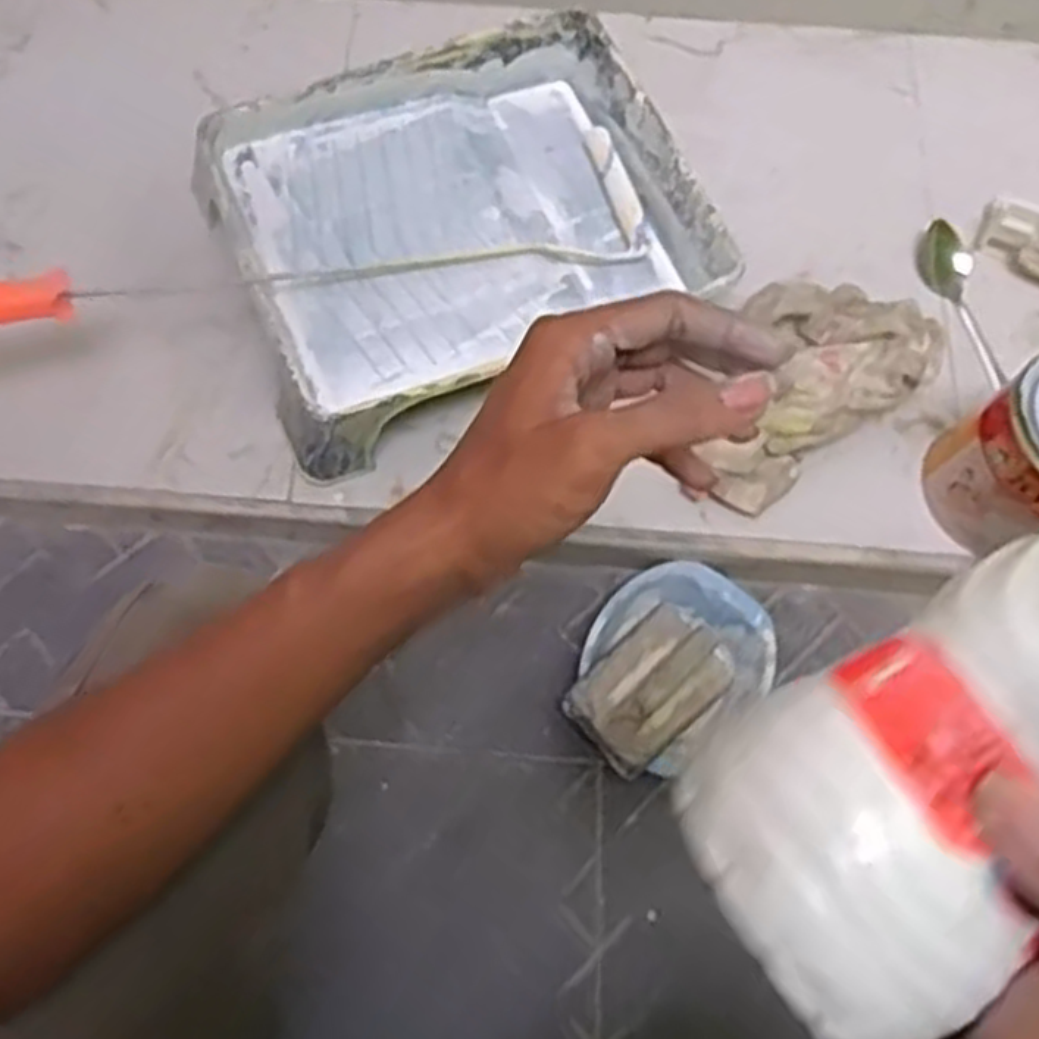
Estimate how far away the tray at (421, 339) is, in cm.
83.5
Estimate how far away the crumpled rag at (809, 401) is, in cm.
77.7
